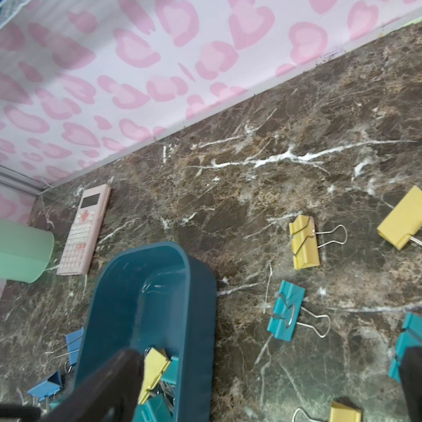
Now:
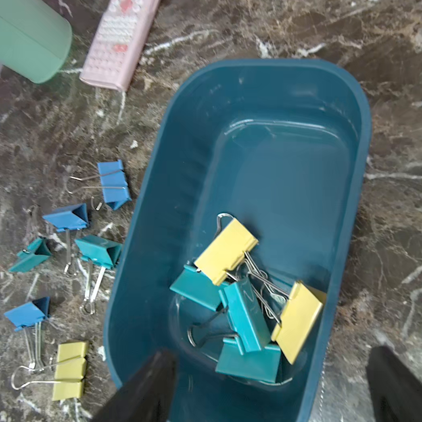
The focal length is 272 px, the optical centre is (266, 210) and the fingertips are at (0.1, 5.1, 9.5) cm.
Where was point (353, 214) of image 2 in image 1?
[202, 328]
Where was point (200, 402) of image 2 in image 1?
out of view
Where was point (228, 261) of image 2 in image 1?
[149, 383]
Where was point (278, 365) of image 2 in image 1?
out of view
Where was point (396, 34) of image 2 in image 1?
[230, 197]
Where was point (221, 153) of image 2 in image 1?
[143, 302]
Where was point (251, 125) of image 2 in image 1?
[162, 275]
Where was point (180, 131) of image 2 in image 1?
[107, 299]
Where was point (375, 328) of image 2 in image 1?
[245, 406]
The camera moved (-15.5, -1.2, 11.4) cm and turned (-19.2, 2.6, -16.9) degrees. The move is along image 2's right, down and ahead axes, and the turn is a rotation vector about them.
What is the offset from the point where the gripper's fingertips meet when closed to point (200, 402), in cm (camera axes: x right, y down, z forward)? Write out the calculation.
Match in image 1: out of view, so can't triangulate
Depth ≈ 20.4 cm
Right of the camera ≈ -5.0 cm
Down from the camera ≈ 13.5 cm
Offset = (right, down, depth) − fingertips = (-5.0, 13.5, 20.4) − (0.1, 5.1, 9.5) = (-5.1, 8.4, 10.9) cm
Between the fingers? no
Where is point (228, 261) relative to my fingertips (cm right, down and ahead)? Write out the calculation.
Match in image 1: (149, 383)
Lens distortion: small
With the camera's turn undone = (149, 383) rotated by (19.2, -2.6, 16.9) degrees = (120, 240)
Disparity in x = 120 − 228 = -108 px
Pixels from centre = 120 − 266 = -146 px
Depth = (focal length × move right − pixels from centre × move ahead) / disparity = (272 × (-15.5) − (-146) × 11.4) / (-108) = (-4216 − (-1664.4)) / (-108) = -2551.6 / (-108) = 23.6 cm
Right of the camera ≈ -3.3 cm
Down from the camera ≈ 4.2 cm
Offset = (right, down, depth) − fingertips = (-3.3, 4.2, 23.6) − (0.1, 5.1, 9.5) = (-3.4, -0.9, 14.1) cm
Between the fingers? no
